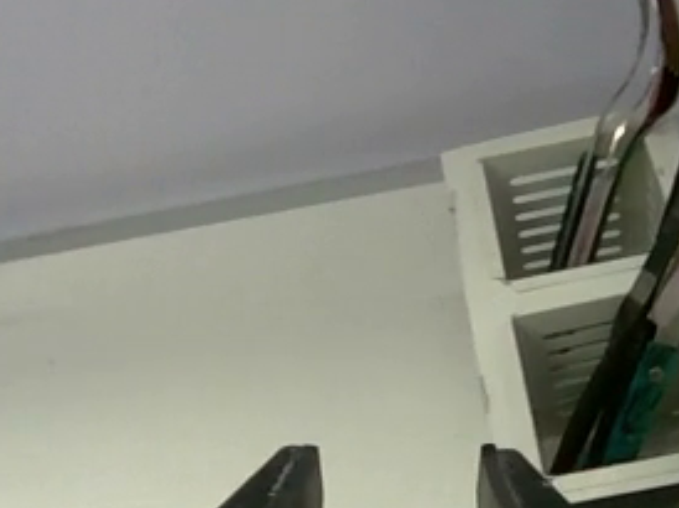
The white holder at (x=568, y=372) appears at a camera distance of 42 centimeters.
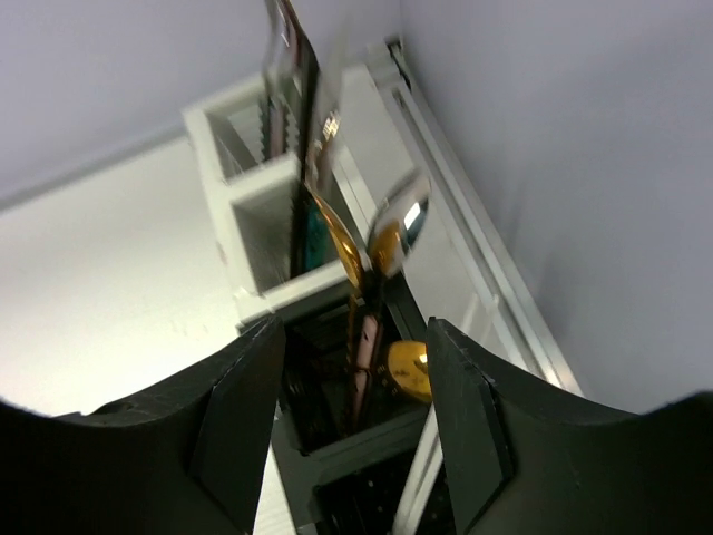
The black holder at (x=335, y=457) appears at a camera distance of 23 centimeters.
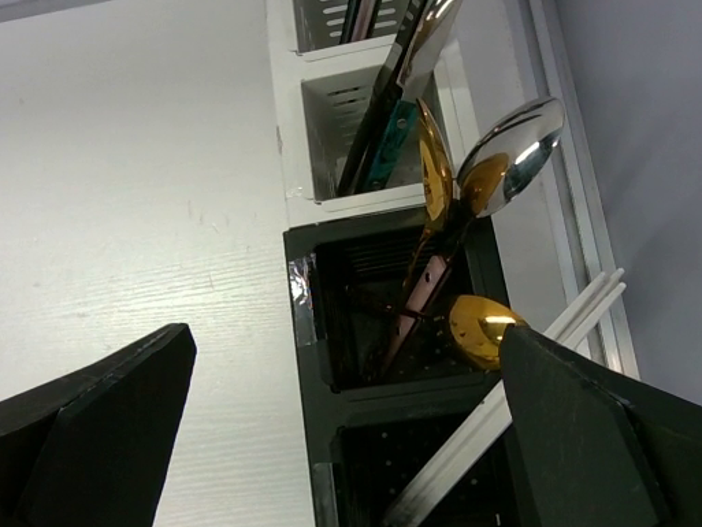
The black container at (x=314, y=345) appears at a camera distance of 27 centimeters.
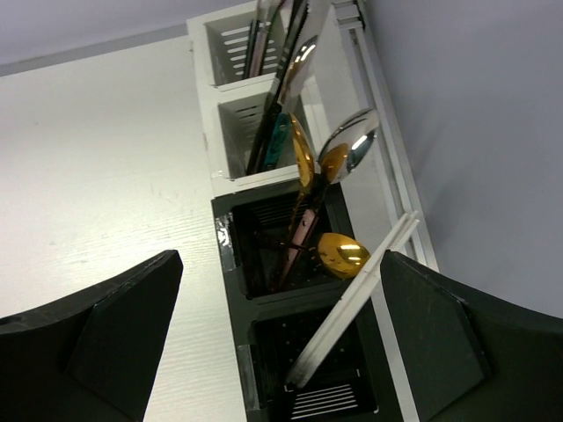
The spot at (x=320, y=16) appears at a camera distance of 26 centimeters.
